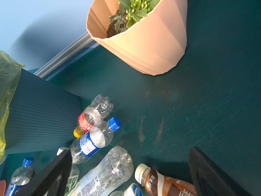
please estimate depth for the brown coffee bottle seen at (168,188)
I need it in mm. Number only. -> 217
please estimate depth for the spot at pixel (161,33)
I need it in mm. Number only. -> 190
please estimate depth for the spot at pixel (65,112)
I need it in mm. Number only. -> 389
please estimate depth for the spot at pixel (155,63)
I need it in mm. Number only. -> 258
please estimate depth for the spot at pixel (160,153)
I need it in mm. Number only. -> 279
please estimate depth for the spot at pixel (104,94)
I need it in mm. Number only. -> 416
